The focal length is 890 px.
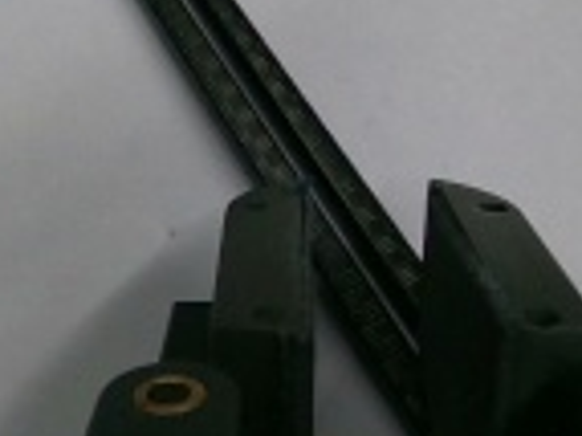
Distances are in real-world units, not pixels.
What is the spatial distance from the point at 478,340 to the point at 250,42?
0.230 feet

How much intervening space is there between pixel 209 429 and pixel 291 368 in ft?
0.037

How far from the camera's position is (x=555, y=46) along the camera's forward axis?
0.143 metres

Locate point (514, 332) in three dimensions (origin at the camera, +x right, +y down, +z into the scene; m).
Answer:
(0.019, 0.010, 0.075)

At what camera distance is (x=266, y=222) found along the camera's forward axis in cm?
9.1

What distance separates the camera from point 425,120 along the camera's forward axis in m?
0.133

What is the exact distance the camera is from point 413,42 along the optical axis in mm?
140

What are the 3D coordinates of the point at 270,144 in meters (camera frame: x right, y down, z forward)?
(-0.003, -0.010, 0.125)

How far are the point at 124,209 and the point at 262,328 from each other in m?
0.051

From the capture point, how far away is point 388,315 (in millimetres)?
99

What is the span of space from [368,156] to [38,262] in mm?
48

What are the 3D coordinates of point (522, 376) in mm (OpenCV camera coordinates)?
(20, 13, 75)

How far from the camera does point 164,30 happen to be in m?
0.134

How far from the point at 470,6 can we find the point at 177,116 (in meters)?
0.052

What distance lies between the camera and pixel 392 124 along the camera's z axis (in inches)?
5.20

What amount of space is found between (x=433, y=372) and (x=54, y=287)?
52 mm

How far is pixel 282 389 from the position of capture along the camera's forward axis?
74 millimetres

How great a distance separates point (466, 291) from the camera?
84 millimetres
